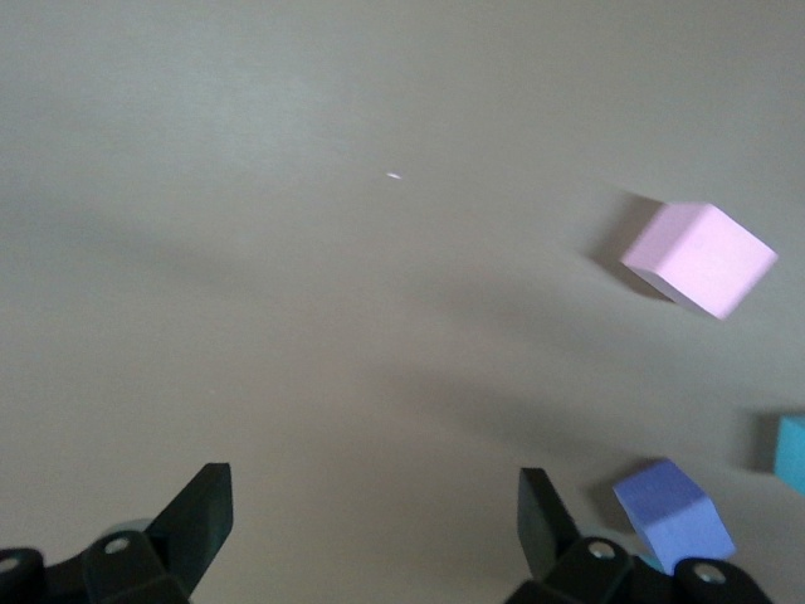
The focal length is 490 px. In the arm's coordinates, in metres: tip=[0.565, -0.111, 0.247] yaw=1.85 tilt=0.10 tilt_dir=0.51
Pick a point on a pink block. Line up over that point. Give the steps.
Pink block: pixel (692, 252)
Spot straight below the gripper: (387, 326)
Error right in the picture ≈ 0.221 m
Error up in the picture ≈ 0.063 m
Picture right, in the arm's axes = (cos(yaw), sin(yaw)) = (cos(1.85), sin(1.85)) = (-0.276, 0.961)
Picture up, in the arm's axes = (-sin(yaw), cos(yaw)) = (-0.961, -0.276)
Move = error right * picture right + error up * picture up = 0.221 * (-0.276, 0.961) + 0.063 * (-0.961, -0.276) = (-0.122, 0.195) m
New position = tip + move = (0.565, -0.111) + (-0.122, 0.195) = (0.443, 0.084) m
Distance to move = sqrt((-0.122)^2 + 0.195^2) = 0.230 m
Lined up to begin with (within 0.02 m)? 0.230 >= 0.02, so no
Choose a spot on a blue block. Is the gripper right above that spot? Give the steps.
Blue block: pixel (674, 519)
Spot straight below the gripper: (387, 326)
Error right in the picture ≈ 0.230 m
Error up in the picture ≈ -0.154 m
Picture right, in the arm's axes = (cos(yaw), sin(yaw)) = (cos(1.85), sin(1.85)) = (-0.276, 0.961)
Picture up, in the arm's axes = (-sin(yaw), cos(yaw)) = (-0.961, -0.276)
Move = error right * picture right + error up * picture up = 0.230 * (-0.276, 0.961) + (-0.154) * (-0.961, -0.276) = (0.085, 0.264) m
New position = tip + move = (0.565, -0.111) + (0.085, 0.264) = (0.650, 0.153) m
Distance to move = sqrt(0.085^2 + 0.264^2) = 0.277 m
Lined up (within 0.02 m)? 0.277 >= 0.02, so no
